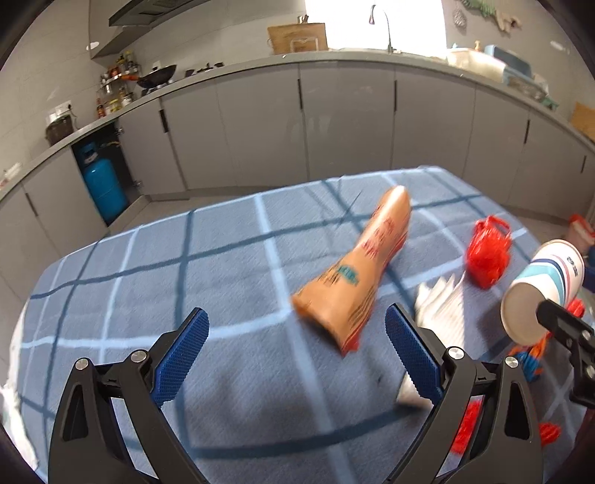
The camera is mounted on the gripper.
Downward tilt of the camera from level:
42 deg
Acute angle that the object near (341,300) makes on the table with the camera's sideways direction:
45 deg
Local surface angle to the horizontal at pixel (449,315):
22 deg
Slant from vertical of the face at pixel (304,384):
90 deg
